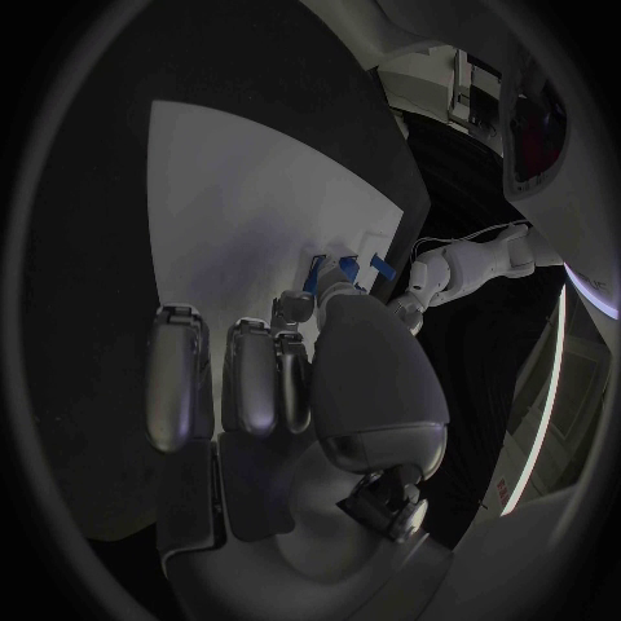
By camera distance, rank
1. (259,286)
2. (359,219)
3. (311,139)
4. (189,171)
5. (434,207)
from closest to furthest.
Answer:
(189,171) → (311,139) → (259,286) → (359,219) → (434,207)

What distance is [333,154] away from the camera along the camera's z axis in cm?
12.1

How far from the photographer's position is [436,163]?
81.3 cm

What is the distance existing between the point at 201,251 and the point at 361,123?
0.533 feet

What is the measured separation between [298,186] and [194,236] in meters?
0.077

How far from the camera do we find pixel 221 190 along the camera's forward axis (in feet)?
0.263

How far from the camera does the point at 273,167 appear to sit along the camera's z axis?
9.4 cm

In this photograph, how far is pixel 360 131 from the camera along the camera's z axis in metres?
0.126

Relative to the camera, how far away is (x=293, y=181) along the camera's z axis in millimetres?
110

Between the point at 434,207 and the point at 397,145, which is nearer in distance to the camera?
the point at 397,145

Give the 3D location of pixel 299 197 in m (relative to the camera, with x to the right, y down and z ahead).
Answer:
(-0.005, -0.068, 0.121)

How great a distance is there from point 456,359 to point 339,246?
2.932 ft

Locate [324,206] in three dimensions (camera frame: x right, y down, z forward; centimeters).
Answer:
(1.6, -7.4, 14.4)

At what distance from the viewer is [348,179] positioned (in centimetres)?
14.8

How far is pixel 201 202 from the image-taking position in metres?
0.075

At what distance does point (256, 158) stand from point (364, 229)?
172 millimetres

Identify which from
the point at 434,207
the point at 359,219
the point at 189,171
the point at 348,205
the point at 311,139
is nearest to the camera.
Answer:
the point at 189,171

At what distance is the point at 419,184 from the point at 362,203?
0.914ft

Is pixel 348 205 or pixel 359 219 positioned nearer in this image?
pixel 348 205

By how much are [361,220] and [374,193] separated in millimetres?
35

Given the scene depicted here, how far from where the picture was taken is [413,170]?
10.04 inches

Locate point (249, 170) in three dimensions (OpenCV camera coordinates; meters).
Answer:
(-0.033, -0.065, 0.085)

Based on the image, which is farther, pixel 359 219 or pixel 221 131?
pixel 359 219
